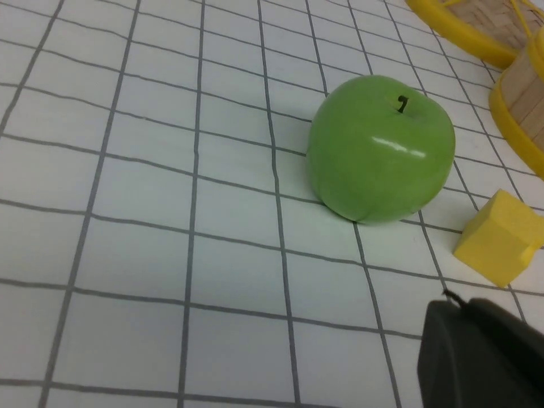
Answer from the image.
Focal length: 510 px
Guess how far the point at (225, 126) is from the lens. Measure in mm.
315 millimeters.
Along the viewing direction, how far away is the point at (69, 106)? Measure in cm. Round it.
28 centimeters.
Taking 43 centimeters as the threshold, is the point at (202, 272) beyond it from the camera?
No.
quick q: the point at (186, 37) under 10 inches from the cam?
No.
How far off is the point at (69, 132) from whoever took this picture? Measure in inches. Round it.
11 inches.
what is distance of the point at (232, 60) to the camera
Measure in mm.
367 millimeters.
